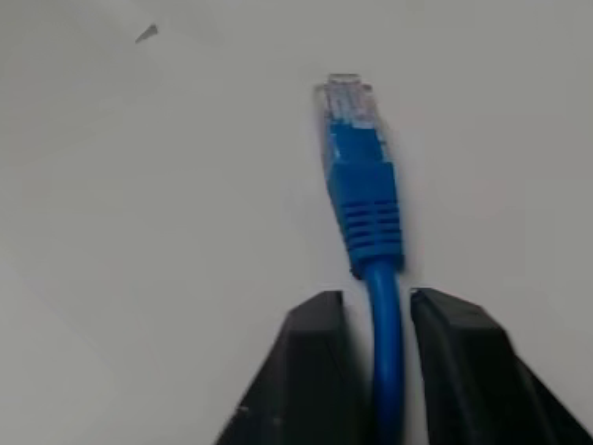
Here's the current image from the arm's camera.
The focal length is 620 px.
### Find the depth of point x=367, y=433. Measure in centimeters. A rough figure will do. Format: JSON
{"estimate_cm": 8}

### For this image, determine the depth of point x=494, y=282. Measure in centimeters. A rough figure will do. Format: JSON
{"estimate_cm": 11}

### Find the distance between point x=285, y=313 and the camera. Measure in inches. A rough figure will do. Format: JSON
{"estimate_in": 4}

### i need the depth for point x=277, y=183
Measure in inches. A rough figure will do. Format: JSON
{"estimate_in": 5}

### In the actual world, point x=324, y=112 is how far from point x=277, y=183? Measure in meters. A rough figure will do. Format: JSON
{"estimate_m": 0.02}

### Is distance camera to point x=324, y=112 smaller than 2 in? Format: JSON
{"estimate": false}

